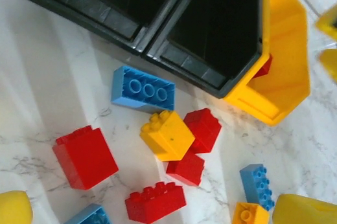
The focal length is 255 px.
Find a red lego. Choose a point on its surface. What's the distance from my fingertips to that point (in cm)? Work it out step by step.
Where the fingertips would meet: at (151, 206), depth ≈ 9.5 cm
Red lego: at (156, 201), depth ≈ 22.3 cm
Ahead = object depth - fingertip depth = 22.3 - 9.5 = 12.8 cm
Right of the fingertips ≈ 0.5 cm
Down from the fingertips ≈ 3.6 cm
Straight-line distance = √(ahead² + right² + down²) = √(12.8² + 0.5² + 3.6²) = 13.3 cm
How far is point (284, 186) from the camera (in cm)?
42.1
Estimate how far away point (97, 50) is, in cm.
24.4
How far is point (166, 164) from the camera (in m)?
0.276
